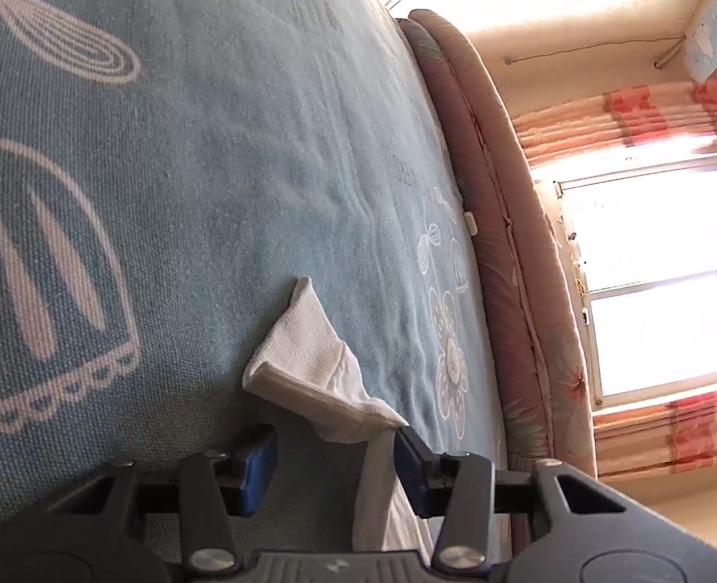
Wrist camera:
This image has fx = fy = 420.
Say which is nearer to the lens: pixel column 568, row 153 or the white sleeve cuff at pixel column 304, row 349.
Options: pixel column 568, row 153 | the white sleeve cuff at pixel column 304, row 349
the white sleeve cuff at pixel column 304, row 349
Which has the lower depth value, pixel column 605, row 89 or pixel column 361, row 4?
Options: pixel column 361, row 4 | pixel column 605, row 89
pixel column 361, row 4
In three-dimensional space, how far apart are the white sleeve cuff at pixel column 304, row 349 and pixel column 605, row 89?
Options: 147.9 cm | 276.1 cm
276.1 cm
